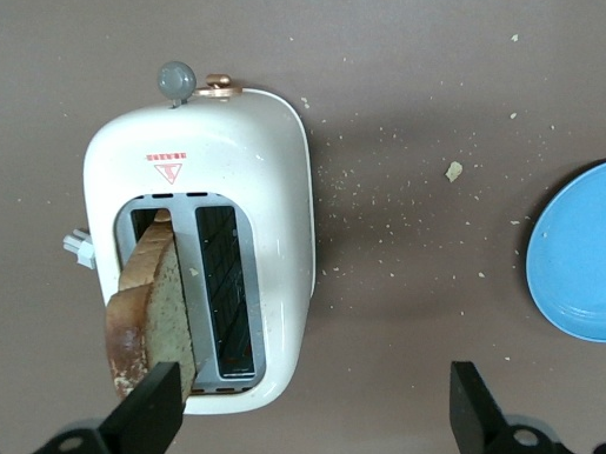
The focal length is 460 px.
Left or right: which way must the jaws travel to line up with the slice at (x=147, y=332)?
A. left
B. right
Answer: A
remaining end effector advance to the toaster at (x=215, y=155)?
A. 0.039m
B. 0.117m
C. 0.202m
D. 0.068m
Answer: B
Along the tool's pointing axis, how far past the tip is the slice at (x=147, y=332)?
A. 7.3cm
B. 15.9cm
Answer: A
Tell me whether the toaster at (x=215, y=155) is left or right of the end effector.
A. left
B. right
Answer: A
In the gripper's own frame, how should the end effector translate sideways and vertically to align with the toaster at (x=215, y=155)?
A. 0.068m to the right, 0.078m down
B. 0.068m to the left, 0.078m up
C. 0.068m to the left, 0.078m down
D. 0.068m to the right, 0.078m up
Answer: B
